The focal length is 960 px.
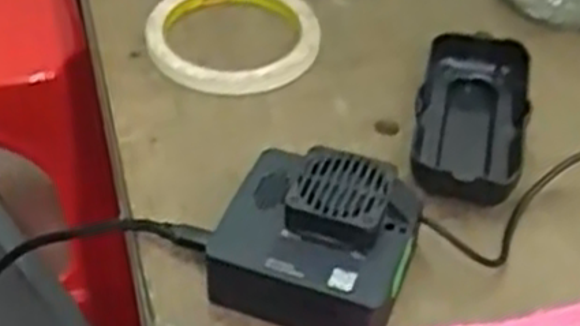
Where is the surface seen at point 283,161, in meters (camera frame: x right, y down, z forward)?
(-0.003, -0.001, 0.426)

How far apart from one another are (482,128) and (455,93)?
0.02 meters

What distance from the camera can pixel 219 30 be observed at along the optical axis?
54.4cm

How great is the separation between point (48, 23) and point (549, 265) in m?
0.71

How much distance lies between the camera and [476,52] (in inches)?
20.53

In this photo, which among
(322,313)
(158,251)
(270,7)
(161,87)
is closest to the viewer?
(322,313)

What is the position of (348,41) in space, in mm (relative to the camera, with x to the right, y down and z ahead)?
(33, -68, 544)

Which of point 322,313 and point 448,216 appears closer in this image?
point 322,313

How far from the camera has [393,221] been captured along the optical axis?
407mm

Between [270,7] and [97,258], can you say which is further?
[97,258]

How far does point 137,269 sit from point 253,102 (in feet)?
0.40

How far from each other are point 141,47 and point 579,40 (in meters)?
0.25

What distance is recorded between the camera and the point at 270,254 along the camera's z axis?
15.70 inches

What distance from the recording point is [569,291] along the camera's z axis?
435 mm

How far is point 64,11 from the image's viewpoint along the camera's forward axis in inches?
39.89

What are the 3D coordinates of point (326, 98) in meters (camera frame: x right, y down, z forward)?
(0.019, -0.034, 0.509)

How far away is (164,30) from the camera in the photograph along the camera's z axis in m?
0.53

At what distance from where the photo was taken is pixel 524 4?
576mm

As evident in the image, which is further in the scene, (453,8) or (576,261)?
(453,8)

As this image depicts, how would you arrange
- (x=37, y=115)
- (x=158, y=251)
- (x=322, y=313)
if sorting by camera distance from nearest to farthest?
(x=322, y=313), (x=158, y=251), (x=37, y=115)

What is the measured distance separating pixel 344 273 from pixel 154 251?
3.67 inches

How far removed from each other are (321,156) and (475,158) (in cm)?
11.7

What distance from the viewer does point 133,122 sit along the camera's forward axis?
492 mm
